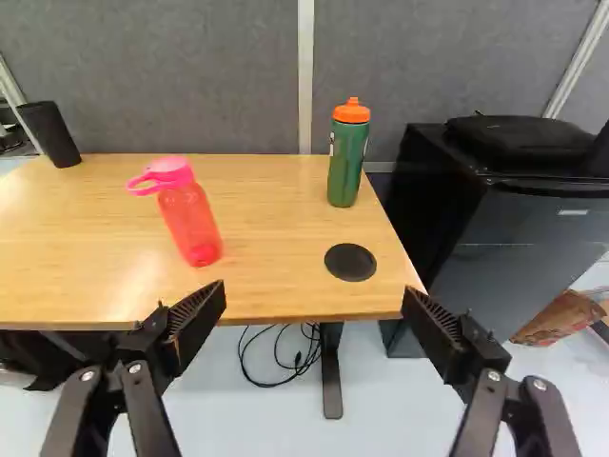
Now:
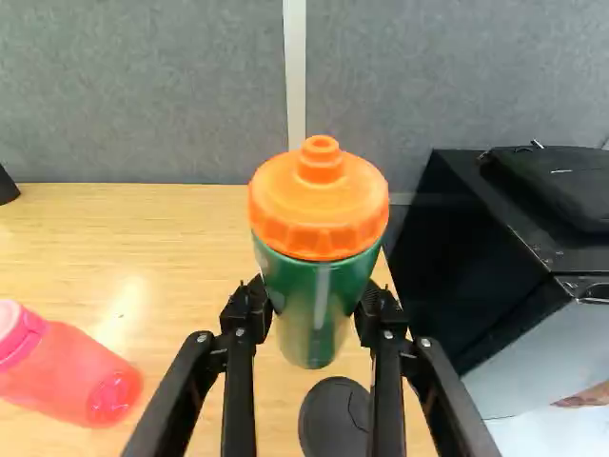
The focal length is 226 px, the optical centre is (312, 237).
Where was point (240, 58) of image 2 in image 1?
[265, 54]
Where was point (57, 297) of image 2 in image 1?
[144, 213]
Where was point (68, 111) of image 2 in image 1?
[129, 93]
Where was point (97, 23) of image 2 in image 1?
[163, 25]
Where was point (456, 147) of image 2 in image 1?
[425, 122]
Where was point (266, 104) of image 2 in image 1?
[283, 89]
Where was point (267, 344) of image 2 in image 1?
[299, 231]
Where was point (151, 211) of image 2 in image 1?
[196, 170]
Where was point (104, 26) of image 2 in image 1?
[168, 28]
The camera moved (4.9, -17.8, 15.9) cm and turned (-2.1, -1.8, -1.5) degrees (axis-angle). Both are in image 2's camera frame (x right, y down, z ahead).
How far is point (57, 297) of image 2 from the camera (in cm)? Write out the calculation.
Match in image 1: (144, 213)
Lens distortion: too large to triangulate
Estimated depth ≈ 34.6 cm
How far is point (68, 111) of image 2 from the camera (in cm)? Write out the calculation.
Match in image 1: (129, 93)
Lens distortion: too large to triangulate
Estimated depth ≈ 49.9 cm
